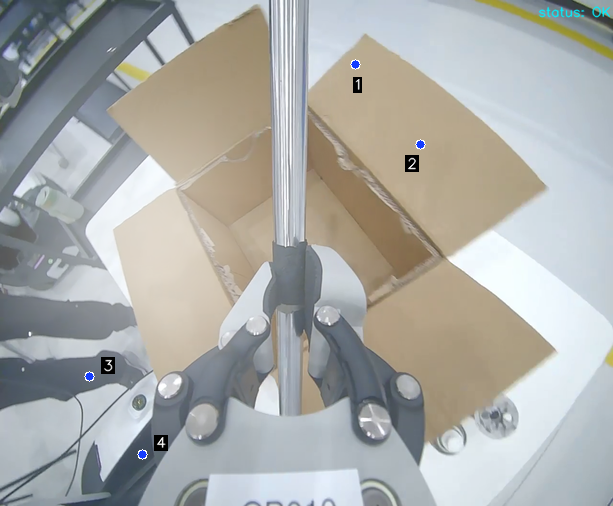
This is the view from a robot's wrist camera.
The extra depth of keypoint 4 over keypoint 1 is 310 mm.
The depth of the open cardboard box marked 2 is 262 mm.
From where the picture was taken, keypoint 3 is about 766 mm away.
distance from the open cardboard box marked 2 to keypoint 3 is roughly 1159 mm
